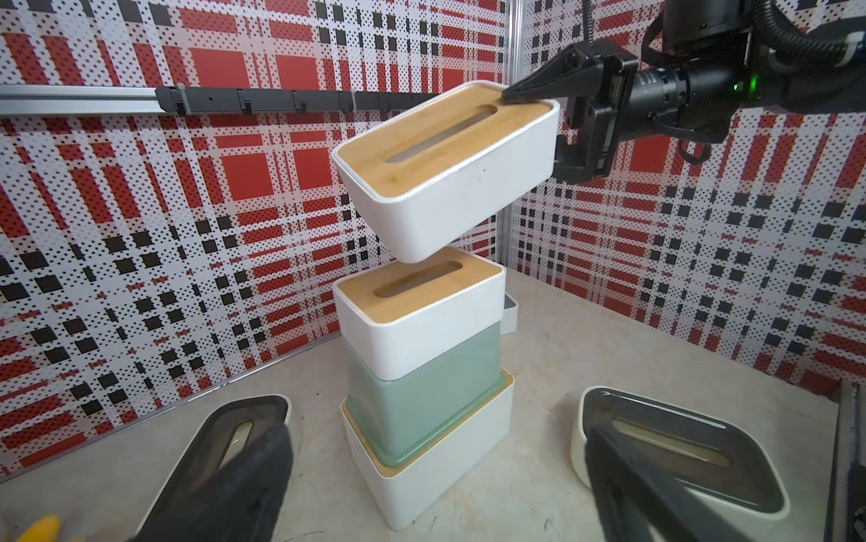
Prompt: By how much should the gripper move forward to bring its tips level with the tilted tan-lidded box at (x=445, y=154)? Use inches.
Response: 7.4 inches.

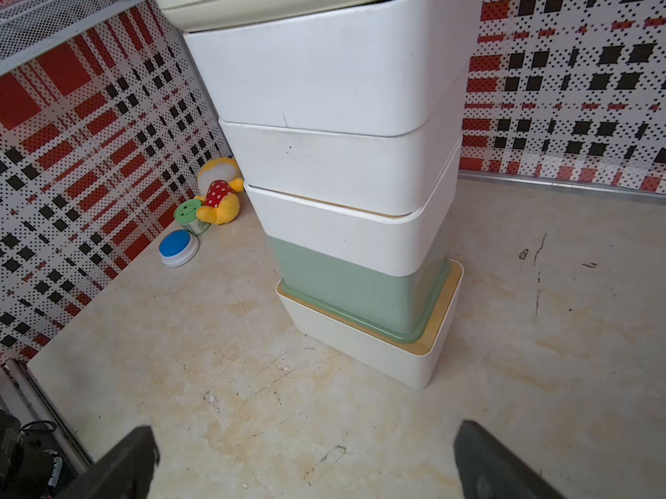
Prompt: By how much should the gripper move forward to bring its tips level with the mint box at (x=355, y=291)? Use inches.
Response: 8.5 inches.

